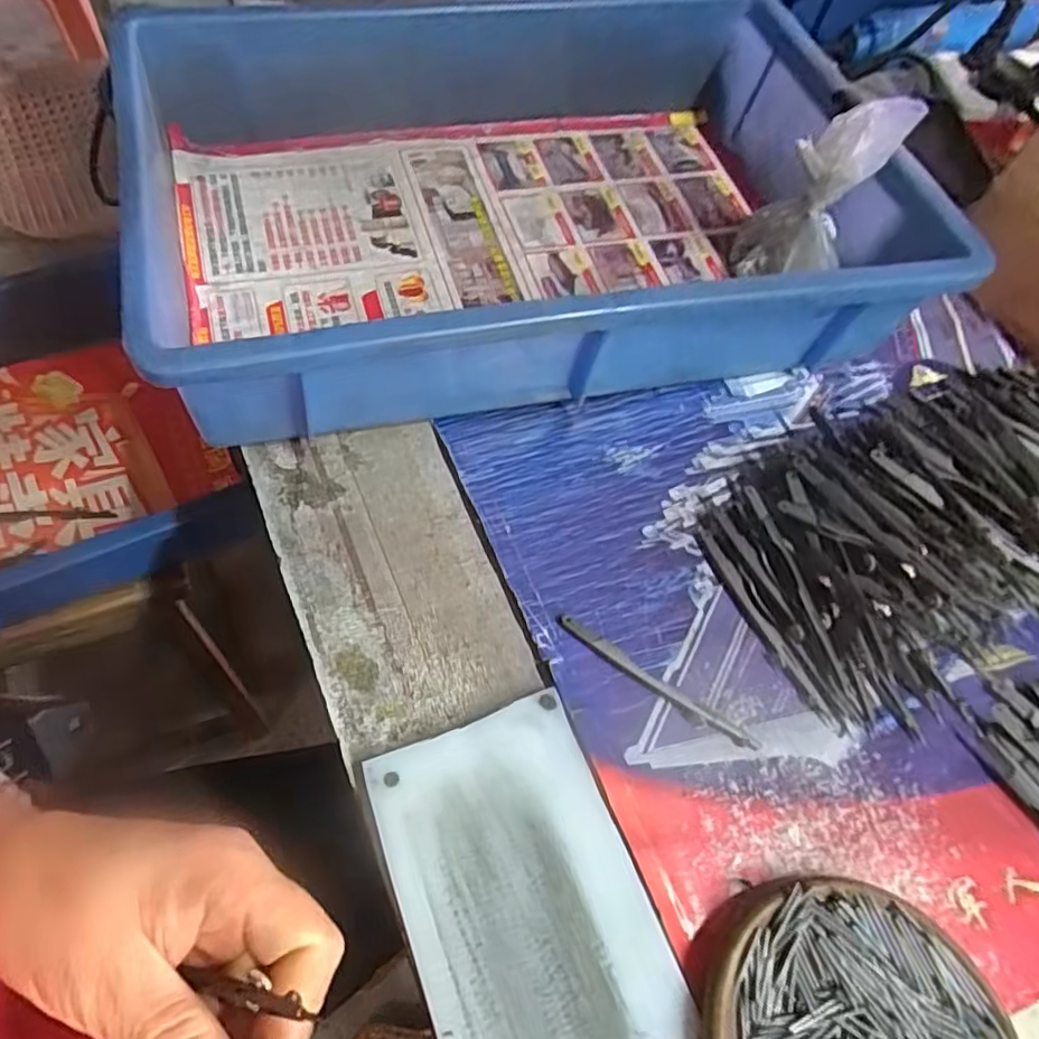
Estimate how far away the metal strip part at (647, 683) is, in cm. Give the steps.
Endpoints: (557, 619), (757, 753)
Actual span ≈ 11.1 cm
Span in pixels = sqrt((757 - 557)^2 + (753 - 619)^2) = 241 px
Focal length ≈ 670 px
Distance = focal length * actual span / span in pixels = 670 * 11.1 / 241 = 30.9 cm
